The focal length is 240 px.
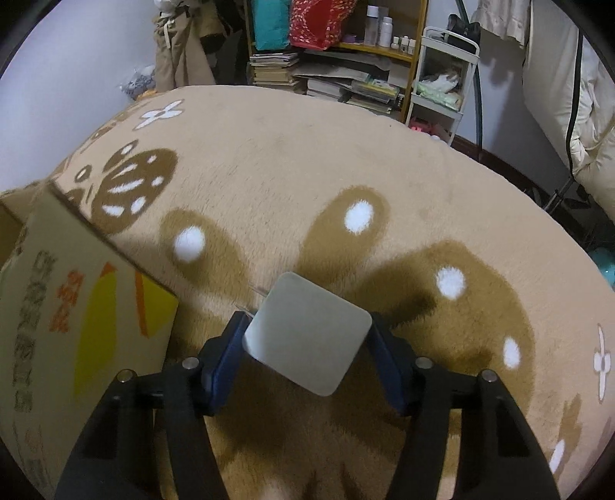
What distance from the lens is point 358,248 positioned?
5.81 inches

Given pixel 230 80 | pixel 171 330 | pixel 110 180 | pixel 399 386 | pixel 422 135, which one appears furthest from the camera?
pixel 230 80

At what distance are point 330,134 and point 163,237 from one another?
0.586 ft

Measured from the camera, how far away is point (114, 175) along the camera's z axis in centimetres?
18.9

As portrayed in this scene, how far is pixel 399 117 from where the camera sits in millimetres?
756

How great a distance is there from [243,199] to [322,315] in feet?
0.357

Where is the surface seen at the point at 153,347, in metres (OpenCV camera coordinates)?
(-0.083, 0.050, 0.102)

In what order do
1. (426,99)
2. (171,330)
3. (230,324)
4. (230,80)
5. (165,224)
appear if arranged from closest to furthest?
1. (230,324)
2. (171,330)
3. (165,224)
4. (426,99)
5. (230,80)

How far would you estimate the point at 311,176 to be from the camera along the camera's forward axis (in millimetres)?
181

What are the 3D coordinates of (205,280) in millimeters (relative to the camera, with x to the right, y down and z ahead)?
(-63, 15, 138)

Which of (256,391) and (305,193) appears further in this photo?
(305,193)

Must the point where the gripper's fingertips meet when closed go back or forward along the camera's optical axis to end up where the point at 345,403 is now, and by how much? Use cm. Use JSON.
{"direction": "back", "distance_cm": 2.3}

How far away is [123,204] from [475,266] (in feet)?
0.971

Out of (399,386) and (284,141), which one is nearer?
(399,386)

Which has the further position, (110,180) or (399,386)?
(110,180)

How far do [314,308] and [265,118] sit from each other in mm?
226

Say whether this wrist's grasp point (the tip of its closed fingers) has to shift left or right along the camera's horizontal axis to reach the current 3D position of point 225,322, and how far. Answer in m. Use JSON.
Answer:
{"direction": "left", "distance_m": 0.048}

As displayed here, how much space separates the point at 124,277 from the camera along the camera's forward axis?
81mm

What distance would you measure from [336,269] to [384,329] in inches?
2.13

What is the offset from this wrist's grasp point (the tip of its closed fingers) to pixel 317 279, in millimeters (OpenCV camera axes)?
(5, -23, 9)

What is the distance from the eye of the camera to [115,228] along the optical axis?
0.509 feet

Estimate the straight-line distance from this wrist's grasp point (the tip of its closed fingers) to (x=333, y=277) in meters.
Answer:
0.030

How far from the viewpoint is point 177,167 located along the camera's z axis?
189 millimetres

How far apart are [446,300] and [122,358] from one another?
0.591ft

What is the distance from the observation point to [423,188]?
0.177 meters

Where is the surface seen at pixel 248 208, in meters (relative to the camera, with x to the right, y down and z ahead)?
(-0.041, -0.034, 0.164)

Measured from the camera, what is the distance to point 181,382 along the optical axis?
0.200 feet
